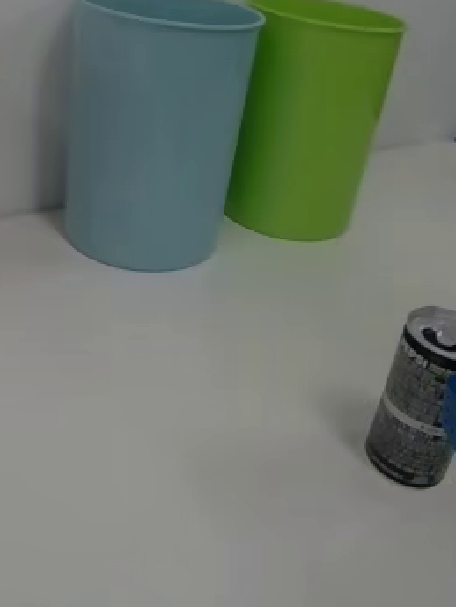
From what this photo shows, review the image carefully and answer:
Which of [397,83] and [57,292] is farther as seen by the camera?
[397,83]

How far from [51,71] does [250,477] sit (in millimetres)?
382

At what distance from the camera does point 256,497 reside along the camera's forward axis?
40.7 centimetres

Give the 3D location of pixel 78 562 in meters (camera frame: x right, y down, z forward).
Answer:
(-0.074, 0.125, 0.355)

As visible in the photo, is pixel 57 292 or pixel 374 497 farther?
pixel 57 292

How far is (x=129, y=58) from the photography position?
18.90 inches

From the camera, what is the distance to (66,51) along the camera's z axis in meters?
0.577

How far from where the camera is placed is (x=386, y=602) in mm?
368

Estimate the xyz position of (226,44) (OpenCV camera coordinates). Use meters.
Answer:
(-0.001, -0.191, 0.491)

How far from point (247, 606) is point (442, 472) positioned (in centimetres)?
14.9

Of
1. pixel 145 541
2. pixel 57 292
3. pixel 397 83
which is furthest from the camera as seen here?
pixel 397 83

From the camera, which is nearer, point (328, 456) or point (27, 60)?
point (328, 456)

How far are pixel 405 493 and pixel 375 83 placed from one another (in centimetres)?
35.4

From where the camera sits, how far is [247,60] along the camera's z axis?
1.710ft

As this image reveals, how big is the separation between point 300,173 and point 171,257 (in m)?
0.151

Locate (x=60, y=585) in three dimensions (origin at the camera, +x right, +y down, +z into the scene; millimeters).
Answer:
(-80, 132, 344)

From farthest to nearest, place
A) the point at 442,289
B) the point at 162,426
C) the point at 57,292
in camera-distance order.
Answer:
the point at 442,289 > the point at 57,292 > the point at 162,426

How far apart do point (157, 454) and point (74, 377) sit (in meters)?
0.085

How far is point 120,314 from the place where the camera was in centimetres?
53.3

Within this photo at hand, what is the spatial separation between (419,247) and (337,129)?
0.546 feet

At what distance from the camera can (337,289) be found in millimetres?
616

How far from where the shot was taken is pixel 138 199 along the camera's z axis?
21.46 inches

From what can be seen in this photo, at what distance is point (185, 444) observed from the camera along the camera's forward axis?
1.414ft
